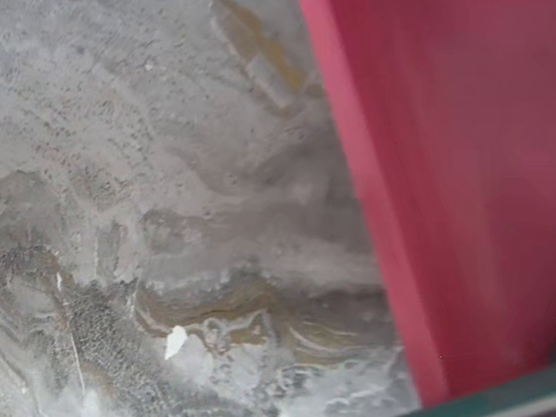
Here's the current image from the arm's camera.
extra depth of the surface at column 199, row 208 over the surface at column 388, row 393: 27 millimetres
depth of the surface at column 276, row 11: 174 millimetres
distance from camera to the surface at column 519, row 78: 134 millimetres
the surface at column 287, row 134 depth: 169 millimetres
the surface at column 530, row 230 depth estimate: 132 millimetres
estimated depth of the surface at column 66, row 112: 207 millimetres
